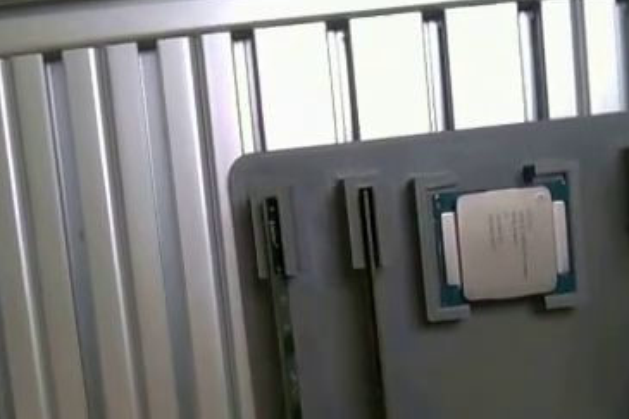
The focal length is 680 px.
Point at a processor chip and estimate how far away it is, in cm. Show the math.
Pixel: (504, 226)
Opposite edges: (504, 191), (515, 297)
Size in the image = sqrt((515 - 504)^2 + (297 - 191)^2) = 107 px
Actual size ≈ 4.2 cm
Depth = focal length * actual size / size in the image = 680 * 4.2 / 107 = 26.7 cm
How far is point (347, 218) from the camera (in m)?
0.279
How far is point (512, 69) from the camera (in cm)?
28.2
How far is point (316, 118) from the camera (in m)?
0.285
